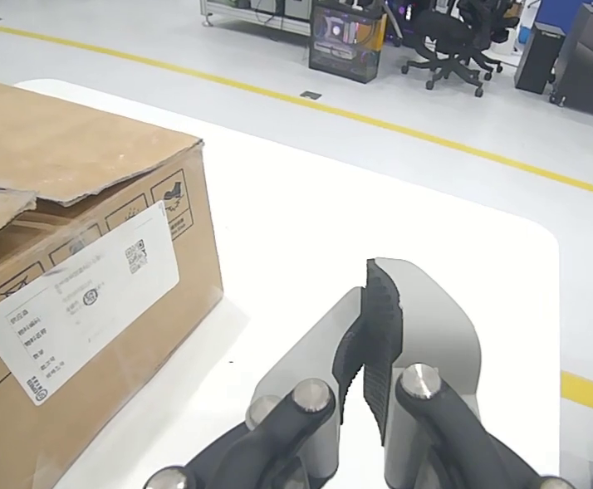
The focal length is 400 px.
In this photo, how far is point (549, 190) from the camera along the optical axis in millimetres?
2017

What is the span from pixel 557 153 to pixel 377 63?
1.417 m

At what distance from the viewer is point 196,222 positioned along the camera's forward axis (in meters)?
0.347

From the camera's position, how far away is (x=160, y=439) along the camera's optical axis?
0.305 m

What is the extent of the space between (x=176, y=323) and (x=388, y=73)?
3263 mm

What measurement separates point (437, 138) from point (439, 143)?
6.5 centimetres

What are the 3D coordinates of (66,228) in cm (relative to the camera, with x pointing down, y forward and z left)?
(-0.7, 24.3, 12.5)

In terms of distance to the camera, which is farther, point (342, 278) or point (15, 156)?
point (342, 278)

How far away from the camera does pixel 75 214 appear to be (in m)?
0.249

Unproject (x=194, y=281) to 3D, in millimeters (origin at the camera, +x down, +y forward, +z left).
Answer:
(34, 364, 88)

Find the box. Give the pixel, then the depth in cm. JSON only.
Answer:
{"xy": [6, 256], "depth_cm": 21.9}

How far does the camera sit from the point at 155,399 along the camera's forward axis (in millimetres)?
332

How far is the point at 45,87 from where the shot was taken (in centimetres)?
68.6

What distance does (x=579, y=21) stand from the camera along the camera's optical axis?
9.602 ft

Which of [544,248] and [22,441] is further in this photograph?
[544,248]

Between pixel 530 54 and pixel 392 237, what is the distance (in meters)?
3.605

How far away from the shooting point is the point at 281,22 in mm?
3495

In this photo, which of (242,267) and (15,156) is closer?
(15,156)
